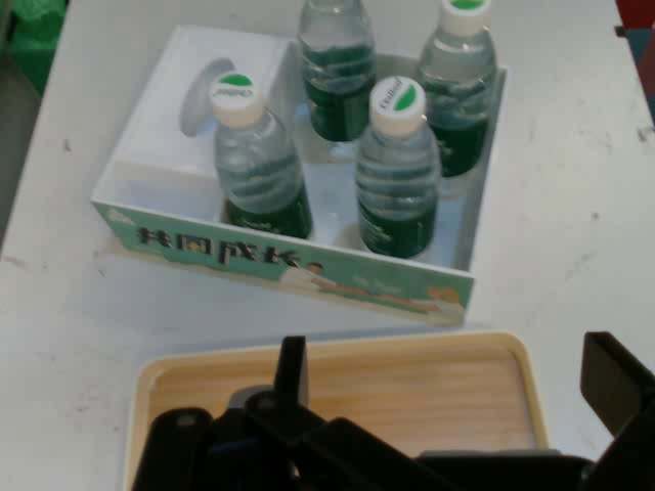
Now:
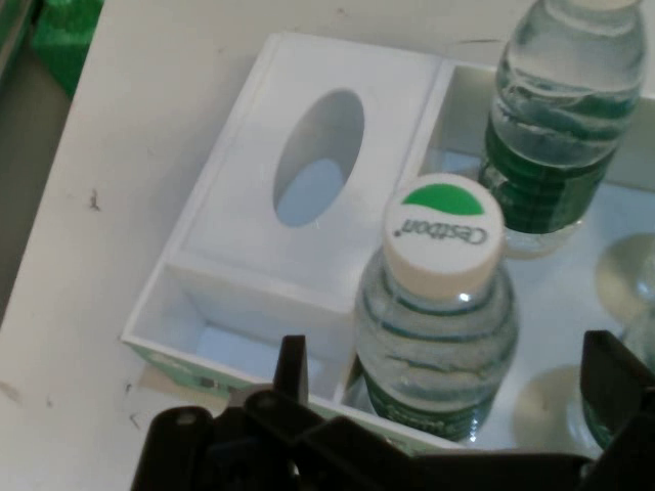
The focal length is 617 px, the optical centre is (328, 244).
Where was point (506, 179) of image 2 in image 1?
[316, 105]
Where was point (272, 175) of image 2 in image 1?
[179, 108]
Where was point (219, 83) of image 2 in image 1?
[150, 66]
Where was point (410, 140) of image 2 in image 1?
[262, 84]
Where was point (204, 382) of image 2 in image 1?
[143, 235]
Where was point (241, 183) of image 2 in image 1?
[160, 114]
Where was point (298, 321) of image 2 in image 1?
[198, 193]
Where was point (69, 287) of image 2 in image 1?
[52, 198]
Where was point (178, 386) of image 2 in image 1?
[127, 250]
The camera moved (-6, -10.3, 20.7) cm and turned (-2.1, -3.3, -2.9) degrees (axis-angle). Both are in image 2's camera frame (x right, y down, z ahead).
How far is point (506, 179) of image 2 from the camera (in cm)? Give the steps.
Same point in image 1: (316, 105)
Lens distortion: small
Corrected for the turn = (316, 105) rotated by (2.1, 3.3, 2.9) degrees = (359, 81)
Shift in x = 359 − 506 = -147 px
Pixels from centre = 359 − 328 = 31 px
Depth = (focal length × move right − pixels from centre × move ahead) ÷ shift = (617 × (-6) − 31 × 20.7) ÷ (-147) = (-3702 − 641.7) ÷ (-147) = -4343.7 ÷ (-147) = 29.5 cm
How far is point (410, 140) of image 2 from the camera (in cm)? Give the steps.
Same point in image 1: (262, 84)
Lens distortion: small
Corrected for the turn = (262, 84) rotated by (2.1, 3.3, 2.9) degrees = (306, 58)
Shift in x = 306 − 410 = -104 px
Pixels from centre = 306 − 328 = -22 px
Depth = (focal length × move right − pixels from centre × move ahead) ÷ shift = (617 × (-6) − (-22) × 20.7) ÷ (-104) = (-3702 − (-455.4)) ÷ (-104) = -3246.6 ÷ (-104) = 31.2 cm
